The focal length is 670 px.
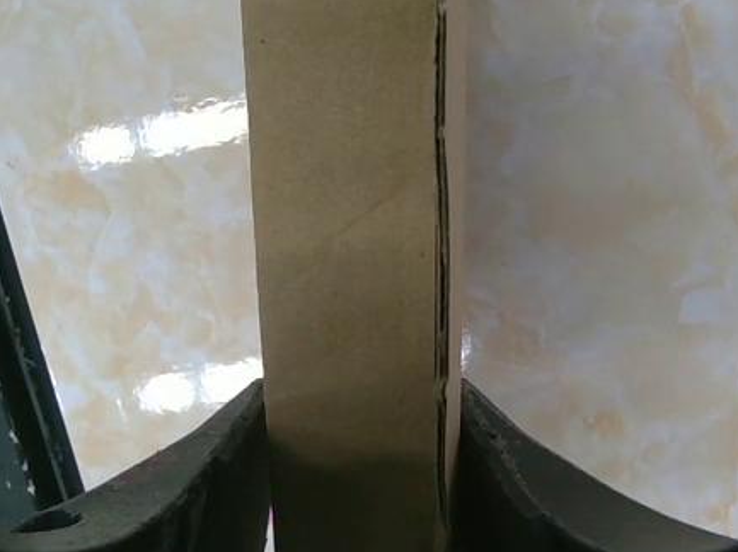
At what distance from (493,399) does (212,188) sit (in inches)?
5.08

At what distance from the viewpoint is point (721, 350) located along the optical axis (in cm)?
24.1

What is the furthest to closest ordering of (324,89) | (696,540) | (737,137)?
(737,137) → (324,89) → (696,540)

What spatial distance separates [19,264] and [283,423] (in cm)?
17.9

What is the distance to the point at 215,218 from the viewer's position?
0.240m

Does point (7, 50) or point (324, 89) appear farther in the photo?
point (7, 50)

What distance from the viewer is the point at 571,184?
23.1 centimetres

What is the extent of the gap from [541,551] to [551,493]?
0.062 feet

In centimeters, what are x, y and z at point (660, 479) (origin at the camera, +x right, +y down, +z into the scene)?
(11.3, 7.9, 25.4)

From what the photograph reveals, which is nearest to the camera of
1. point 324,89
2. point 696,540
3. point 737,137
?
point 696,540

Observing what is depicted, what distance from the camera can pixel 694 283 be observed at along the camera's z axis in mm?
236

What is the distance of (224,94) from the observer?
0.756 ft

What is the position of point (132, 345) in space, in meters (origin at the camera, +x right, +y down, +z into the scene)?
(-0.090, 0.026, 0.253)

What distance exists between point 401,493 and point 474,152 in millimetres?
145

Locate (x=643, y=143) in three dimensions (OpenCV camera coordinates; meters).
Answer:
(0.093, -0.045, 0.226)

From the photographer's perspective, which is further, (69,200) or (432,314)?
(69,200)

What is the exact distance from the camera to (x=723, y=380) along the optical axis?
243mm

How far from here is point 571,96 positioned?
22.4cm

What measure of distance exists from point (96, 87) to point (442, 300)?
0.586ft

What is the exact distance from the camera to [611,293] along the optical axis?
0.782 ft

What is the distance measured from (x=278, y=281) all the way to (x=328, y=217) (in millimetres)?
14

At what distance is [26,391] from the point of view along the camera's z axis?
0.261 meters
